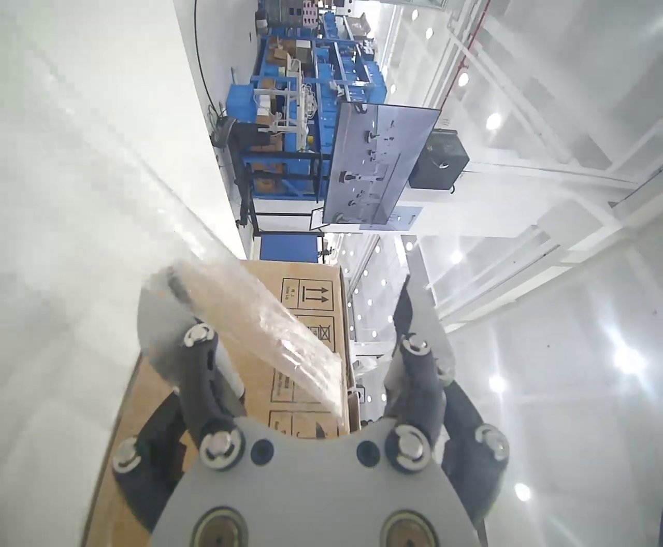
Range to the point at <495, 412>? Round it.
Approx. 418 cm
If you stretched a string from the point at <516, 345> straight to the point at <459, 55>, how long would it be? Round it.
Approx. 515 cm
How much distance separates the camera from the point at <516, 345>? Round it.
Approx. 413 cm
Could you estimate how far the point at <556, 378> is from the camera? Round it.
Approx. 343 cm
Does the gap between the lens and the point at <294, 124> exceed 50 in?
Yes
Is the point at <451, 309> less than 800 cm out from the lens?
Yes
